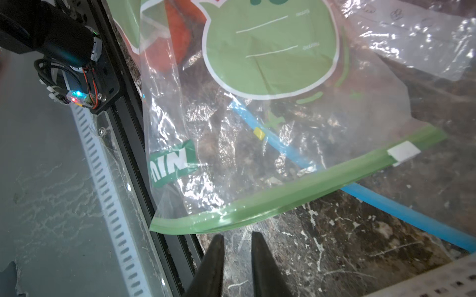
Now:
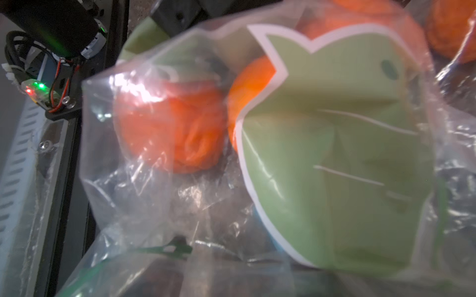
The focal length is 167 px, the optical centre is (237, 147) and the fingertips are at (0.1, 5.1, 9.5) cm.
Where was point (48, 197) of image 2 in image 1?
[120, 158]
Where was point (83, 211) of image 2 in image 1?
[144, 157]
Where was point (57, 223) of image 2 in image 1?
[133, 168]
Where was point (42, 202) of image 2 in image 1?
[119, 161]
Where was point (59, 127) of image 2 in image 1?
[103, 117]
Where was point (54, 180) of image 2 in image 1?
[118, 148]
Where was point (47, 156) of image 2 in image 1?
[106, 137]
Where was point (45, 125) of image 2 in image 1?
[94, 119]
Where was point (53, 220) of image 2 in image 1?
[129, 168]
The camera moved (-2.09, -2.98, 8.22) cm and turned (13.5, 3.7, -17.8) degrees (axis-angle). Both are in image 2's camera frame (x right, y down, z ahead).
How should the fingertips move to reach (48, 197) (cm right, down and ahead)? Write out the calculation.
In image 1: (120, 158)
Lens distortion: small
Without the rotation = (120, 158) rotated by (-13.5, -3.7, 17.8) degrees = (97, 158)
Disparity in x = 97 − 48 = 49 px
Pixels from centre = 97 − 237 = -140 px
Depth = (focal length × move right − pixels from centre × move ahead) ÷ disparity = (167 × (-2.09) − (-140) × 8.22) ÷ 49 = (-349.03 − (-1150.8)) ÷ 49 = 801.77 ÷ 49 = 16.4 cm
Right of the camera ≈ -18.7 cm
Down from the camera ≈ 4.6 cm
Offset = (right, down, depth) − fingertips = (-18.7, 4.6, 16.4) − (0.1, 5.1, 9.5) = (-18.8, -0.5, 6.9) cm
Is that point where the fingertips would close? no
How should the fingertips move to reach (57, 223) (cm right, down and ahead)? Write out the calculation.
In image 1: (133, 168)
Lens distortion: small
Without the rotation = (133, 168) rotated by (-13.5, -3.7, 17.8) degrees = (105, 173)
Disparity in y = 173 − 223 = -50 px
Pixels from centre = 173 − 147 = 26 px
Depth = (focal length × move down − pixels from centre × move ahead) ÷ disparity = (167 × (-2.98) − 26 × 8.22) ÷ (-50) = (-497.66 − 213.72) ÷ (-50) = -711.38 ÷ (-50) = 14.2 cm
Right of the camera ≈ -15.4 cm
Down from the camera ≈ 6.1 cm
Offset = (right, down, depth) − fingertips = (-15.4, 6.1, 14.2) − (0.1, 5.1, 9.5) = (-15.5, 1.0, 4.7) cm
Is that point where the fingertips would close? no
